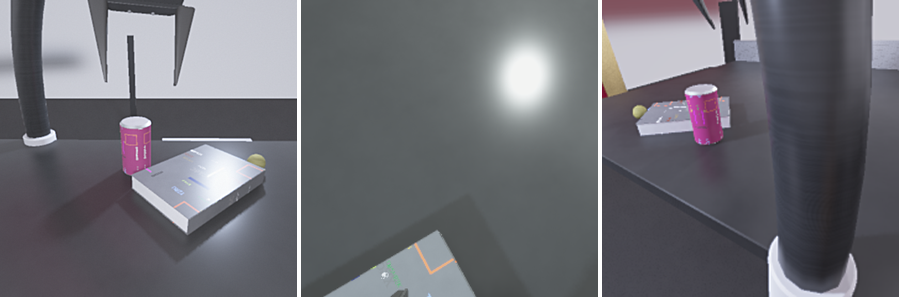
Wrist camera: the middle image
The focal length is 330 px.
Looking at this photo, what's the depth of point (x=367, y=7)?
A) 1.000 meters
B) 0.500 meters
B

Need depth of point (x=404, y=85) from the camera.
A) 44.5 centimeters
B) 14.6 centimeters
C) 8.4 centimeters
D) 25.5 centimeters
A

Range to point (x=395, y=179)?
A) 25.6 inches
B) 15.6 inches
B

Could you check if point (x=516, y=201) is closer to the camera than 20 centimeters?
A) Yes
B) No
B

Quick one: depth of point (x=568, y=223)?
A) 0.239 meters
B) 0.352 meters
B

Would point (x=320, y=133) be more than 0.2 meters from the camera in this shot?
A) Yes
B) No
A

